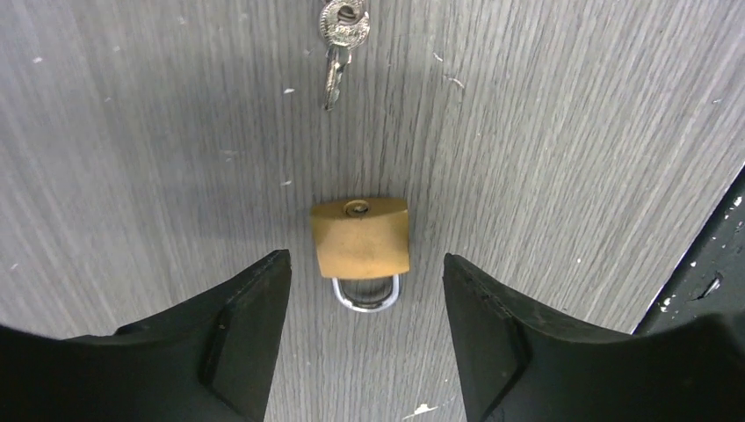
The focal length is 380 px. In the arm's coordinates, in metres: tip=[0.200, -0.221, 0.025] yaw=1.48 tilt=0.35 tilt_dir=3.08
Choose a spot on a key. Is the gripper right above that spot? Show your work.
Key: at (341, 26)
Going straight down, the gripper lands at: (364, 258)
Error right in the picture ≈ -0.006 m
Error up in the picture ≈ 0.082 m
Picture right, in the arm's axes = (cos(yaw), sin(yaw)) = (cos(1.48), sin(1.48)) = (0.091, 0.996)
Picture up, in the arm's axes = (-sin(yaw), cos(yaw)) = (-0.996, 0.091)
Move = error right × picture right + error up × picture up = -0.006 × (0.091, 0.996) + 0.082 × (-0.996, 0.091) = (-0.082, 0.001) m
Goal = tip + move = (0.200, -0.221) + (-0.082, 0.001) = (0.118, -0.220) m
Length of the move = √((-0.082)² + 0.001²) = 0.082 m
Lined up (within 0.02 m)? 0.082 ≥ 0.02, so no
